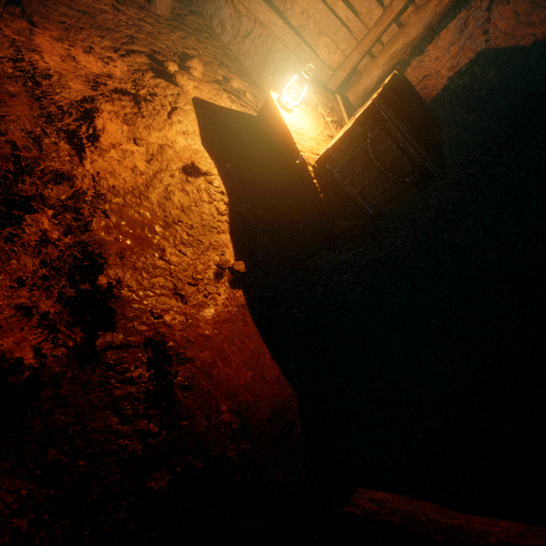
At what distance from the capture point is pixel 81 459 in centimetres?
173

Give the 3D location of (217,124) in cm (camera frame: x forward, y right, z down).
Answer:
(382, -77, -207)

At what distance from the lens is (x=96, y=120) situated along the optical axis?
9.34 feet

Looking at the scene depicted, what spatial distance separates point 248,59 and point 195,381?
5737mm

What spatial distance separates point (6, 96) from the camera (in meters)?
2.43

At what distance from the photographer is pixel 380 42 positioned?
14.8 feet

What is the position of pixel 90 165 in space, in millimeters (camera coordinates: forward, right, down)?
(2613, -1752, -1025)

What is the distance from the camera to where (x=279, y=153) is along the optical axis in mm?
3332

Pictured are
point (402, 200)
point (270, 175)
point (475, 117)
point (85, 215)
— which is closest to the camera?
point (85, 215)

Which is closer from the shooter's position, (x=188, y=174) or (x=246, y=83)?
(x=188, y=174)

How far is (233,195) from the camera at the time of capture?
3324 millimetres

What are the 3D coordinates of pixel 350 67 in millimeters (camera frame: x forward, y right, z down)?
(4594, 1299, -3452)

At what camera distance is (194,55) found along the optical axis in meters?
4.53

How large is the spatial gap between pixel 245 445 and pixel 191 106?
13.0 ft

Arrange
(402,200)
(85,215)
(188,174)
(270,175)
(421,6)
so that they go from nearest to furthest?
(85,215) < (402,200) < (188,174) < (270,175) < (421,6)

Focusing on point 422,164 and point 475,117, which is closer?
point 422,164

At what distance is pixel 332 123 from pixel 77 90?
10.3 ft

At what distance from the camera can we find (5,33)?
2738 millimetres

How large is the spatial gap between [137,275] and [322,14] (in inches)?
193

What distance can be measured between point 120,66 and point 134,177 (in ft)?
6.01

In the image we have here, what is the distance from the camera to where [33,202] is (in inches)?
87.7

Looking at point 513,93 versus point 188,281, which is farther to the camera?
point 513,93

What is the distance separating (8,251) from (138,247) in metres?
0.89
